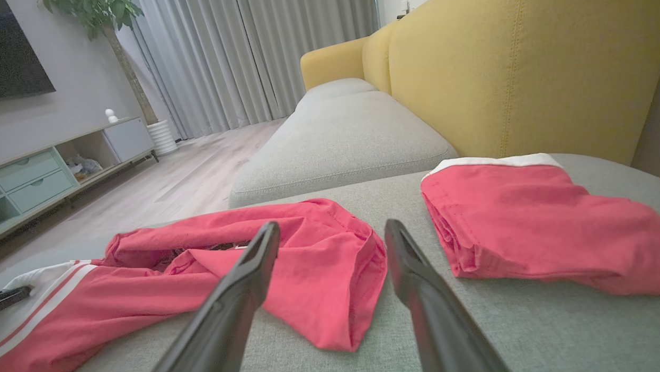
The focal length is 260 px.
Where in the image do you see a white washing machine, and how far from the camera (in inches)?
I don't see a white washing machine.
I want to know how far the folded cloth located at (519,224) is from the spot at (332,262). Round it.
6 inches
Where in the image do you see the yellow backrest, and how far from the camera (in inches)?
(492,64), 20 inches
